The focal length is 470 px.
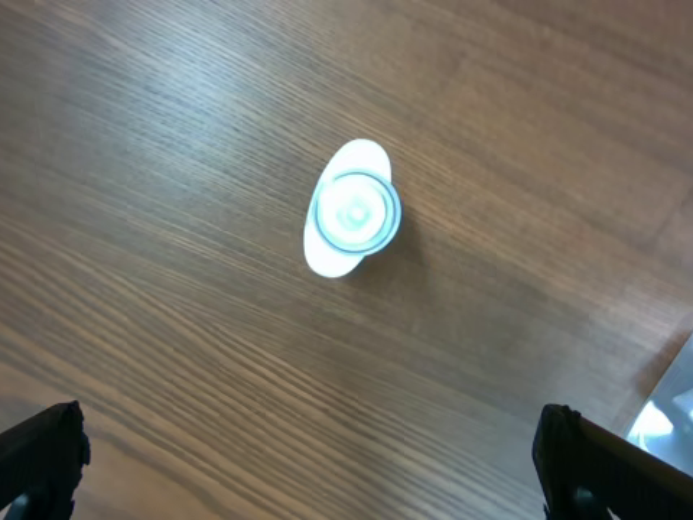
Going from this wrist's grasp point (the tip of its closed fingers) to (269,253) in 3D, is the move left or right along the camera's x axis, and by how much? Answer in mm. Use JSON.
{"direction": "left", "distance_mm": 42}

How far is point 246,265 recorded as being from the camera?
296 mm

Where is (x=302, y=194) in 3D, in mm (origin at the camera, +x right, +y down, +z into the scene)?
(-28, -41, 292)

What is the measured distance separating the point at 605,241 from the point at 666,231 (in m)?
0.038

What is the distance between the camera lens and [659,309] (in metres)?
0.313

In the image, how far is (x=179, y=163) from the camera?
286 mm

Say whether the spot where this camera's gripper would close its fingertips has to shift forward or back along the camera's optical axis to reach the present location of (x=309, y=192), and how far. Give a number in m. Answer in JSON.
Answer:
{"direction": "forward", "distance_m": 0.197}

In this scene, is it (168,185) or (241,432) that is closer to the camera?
(168,185)

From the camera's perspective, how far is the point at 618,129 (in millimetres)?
297

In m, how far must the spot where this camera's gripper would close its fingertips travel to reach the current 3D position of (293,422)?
0.231

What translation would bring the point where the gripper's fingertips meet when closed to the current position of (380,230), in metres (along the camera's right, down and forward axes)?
(0.020, -0.045, 0.079)

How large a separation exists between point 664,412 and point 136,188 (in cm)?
37.4

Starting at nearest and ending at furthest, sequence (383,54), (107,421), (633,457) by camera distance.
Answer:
(633,457), (383,54), (107,421)

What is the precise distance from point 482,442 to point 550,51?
0.251 m

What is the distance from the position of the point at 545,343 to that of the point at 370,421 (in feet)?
0.409

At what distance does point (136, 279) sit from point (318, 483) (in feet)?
0.601

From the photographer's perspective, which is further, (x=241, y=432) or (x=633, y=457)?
(x=241, y=432)

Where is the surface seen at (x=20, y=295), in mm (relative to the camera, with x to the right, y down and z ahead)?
(-214, 23, 291)

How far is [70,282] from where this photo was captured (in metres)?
0.292

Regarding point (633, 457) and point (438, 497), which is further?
point (438, 497)

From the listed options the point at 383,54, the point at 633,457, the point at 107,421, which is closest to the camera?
the point at 633,457

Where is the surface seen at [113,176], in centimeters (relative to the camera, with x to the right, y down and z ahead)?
(-14.7, -5.2, 28.5)

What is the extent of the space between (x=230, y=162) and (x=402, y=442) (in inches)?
8.47

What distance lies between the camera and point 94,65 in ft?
0.905

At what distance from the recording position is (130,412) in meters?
0.305

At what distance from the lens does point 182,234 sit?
11.47 inches

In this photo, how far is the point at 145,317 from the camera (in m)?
0.297
